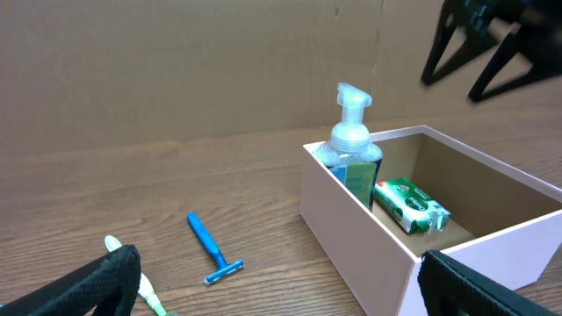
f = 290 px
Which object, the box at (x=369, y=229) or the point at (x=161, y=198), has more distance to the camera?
the point at (x=161, y=198)
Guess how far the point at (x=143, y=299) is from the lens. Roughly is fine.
27 centimeters
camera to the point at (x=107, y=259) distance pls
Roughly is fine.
8 centimeters
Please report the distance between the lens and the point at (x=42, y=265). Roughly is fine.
31 centimeters
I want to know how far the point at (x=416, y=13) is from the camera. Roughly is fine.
59 centimeters
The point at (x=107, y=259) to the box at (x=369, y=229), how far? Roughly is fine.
19 centimeters
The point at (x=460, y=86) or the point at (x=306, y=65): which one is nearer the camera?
the point at (x=306, y=65)
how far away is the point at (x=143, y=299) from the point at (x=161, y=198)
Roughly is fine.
17 centimeters
